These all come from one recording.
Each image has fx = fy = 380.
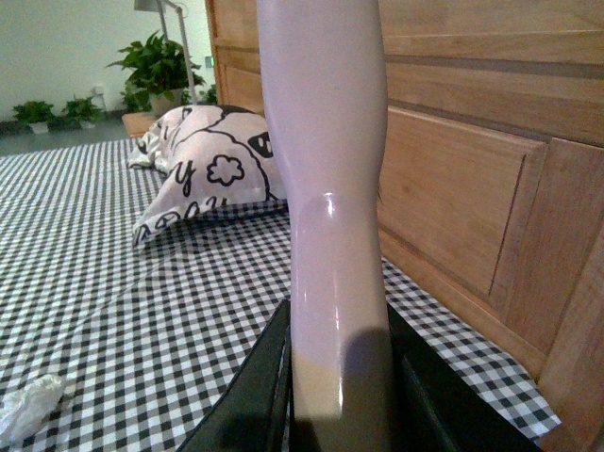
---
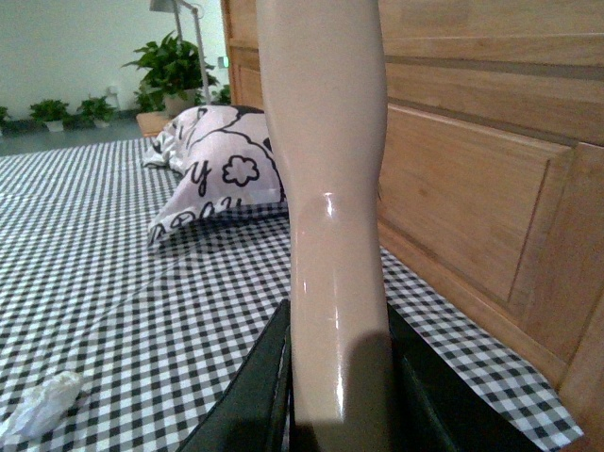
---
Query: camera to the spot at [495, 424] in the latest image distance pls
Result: 61 millimeters
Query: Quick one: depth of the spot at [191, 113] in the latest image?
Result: 914 millimeters
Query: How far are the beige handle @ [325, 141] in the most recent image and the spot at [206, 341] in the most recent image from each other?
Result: 444 millimeters
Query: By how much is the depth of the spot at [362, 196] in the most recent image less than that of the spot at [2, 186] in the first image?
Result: 945 millimeters
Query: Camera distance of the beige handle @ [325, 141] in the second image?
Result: 98 millimeters
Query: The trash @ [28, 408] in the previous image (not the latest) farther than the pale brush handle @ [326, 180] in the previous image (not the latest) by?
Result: 302 millimeters
